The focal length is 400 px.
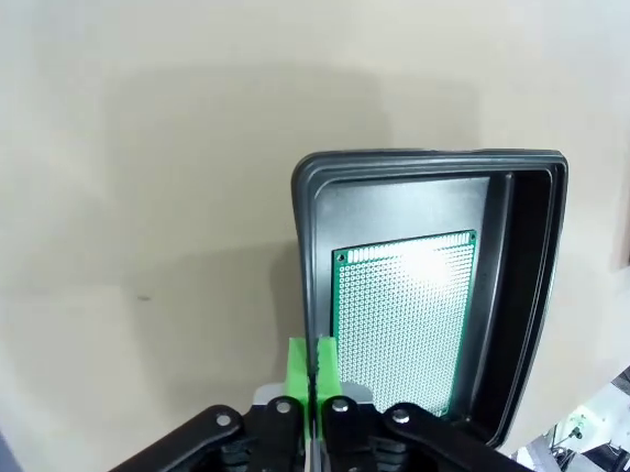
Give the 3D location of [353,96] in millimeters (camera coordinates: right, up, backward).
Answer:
(20, 74, -201)

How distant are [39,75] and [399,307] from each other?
0.200 meters

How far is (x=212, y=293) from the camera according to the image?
197 mm

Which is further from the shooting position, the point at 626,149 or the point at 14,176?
the point at 626,149

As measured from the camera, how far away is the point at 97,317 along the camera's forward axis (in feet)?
0.575

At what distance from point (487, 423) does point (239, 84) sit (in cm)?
24.5

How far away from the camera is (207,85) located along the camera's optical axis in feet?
0.562

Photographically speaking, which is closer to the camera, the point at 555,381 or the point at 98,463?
the point at 98,463

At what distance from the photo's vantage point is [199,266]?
0.191 metres

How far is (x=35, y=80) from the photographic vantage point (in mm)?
138

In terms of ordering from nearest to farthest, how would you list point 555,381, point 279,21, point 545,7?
point 279,21, point 545,7, point 555,381

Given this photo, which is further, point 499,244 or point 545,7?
point 545,7

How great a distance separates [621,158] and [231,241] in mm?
413

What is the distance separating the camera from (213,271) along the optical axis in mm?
194

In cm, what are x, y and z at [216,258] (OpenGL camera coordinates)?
(-4.9, -1.1, -19.3)

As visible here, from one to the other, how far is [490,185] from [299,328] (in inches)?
5.10

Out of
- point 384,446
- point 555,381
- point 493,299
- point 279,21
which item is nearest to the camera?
point 384,446

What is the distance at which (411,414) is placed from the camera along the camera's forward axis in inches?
4.26

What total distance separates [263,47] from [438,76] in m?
0.108

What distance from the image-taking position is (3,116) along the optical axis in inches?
5.32

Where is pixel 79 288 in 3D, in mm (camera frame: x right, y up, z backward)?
(-115, -26, -169)

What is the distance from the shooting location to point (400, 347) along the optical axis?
0.187m

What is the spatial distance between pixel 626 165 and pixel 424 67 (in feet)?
1.033
